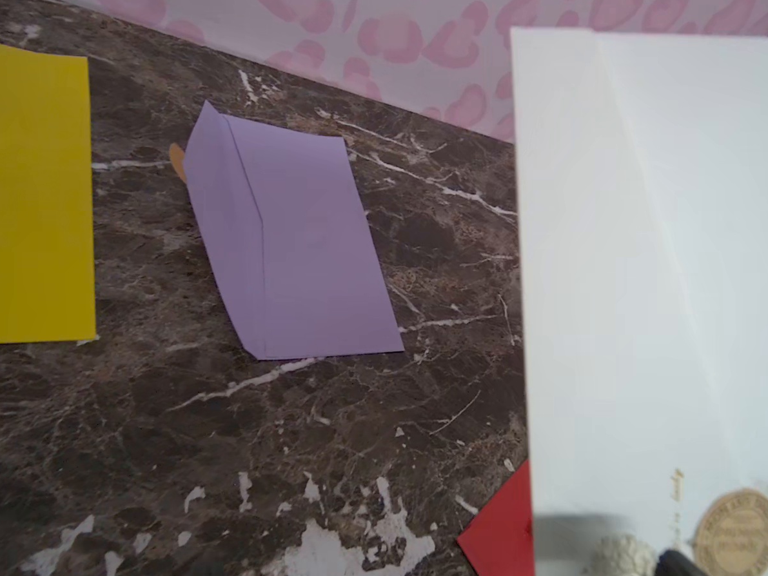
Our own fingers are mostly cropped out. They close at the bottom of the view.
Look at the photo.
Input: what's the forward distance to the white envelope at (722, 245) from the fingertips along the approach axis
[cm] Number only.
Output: 3.4
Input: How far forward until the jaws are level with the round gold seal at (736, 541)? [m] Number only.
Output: 0.010
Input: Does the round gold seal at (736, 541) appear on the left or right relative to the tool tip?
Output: right
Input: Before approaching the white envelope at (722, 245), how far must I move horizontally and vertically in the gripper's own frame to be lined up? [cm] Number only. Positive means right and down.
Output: [+6.5, -5.9]
